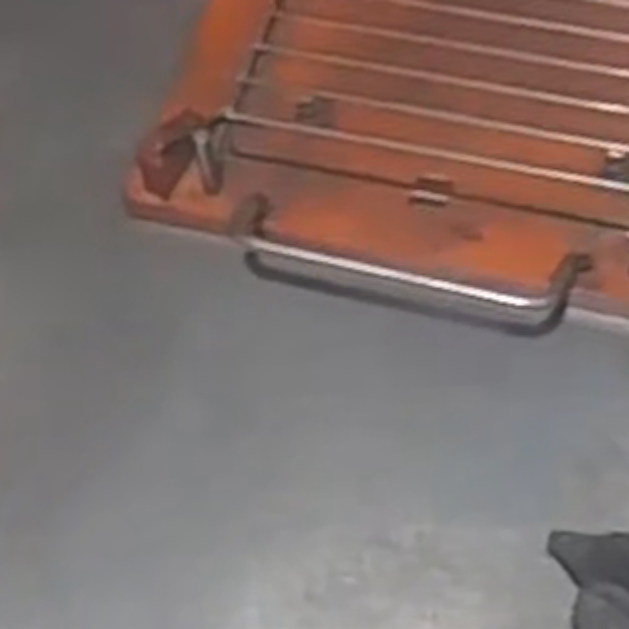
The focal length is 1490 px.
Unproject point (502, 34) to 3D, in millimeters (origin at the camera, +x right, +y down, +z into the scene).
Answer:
(82, -122, 643)

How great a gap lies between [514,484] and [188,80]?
0.742 ft

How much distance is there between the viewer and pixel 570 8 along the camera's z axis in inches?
25.42

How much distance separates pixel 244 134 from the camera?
61.8 cm

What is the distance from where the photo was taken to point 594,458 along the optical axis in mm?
549

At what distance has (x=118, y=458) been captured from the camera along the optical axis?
55.3 centimetres

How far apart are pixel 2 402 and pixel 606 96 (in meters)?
0.276

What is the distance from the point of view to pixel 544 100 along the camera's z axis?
61.6 cm

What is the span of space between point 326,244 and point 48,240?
113mm

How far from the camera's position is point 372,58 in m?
0.639

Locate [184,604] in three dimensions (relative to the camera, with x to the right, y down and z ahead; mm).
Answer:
(-46, 102, 529)

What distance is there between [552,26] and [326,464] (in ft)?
0.736

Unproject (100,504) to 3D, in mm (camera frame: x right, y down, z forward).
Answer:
(-78, 69, 545)

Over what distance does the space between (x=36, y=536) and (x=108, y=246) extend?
0.123 meters

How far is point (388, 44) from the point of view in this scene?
2.113 ft

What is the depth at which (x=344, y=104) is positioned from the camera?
24.38 inches

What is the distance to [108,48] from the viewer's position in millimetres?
652
